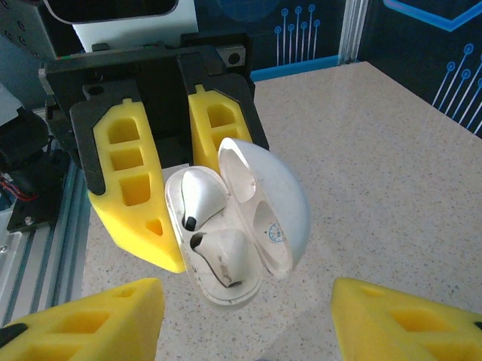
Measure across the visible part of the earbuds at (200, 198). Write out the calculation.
Real span ~ 1.4 cm
Opposite edges: (182, 199), (227, 197)
Span in pixels = sqrt((227 - 182)**2 + (199 - 197)**2) = 45 px
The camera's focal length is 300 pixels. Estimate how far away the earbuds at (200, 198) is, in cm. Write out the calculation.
Distance = focal length * real span / span in pixels = 300 * 1.4 / 45 = 9.3 cm
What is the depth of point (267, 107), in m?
0.668
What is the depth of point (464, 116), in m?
0.565
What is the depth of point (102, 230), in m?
0.447
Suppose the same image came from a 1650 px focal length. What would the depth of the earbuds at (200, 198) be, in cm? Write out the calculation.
Distance = focal length * real span / span in pixels = 1650 * 1.4 / 45 = 51.3 cm
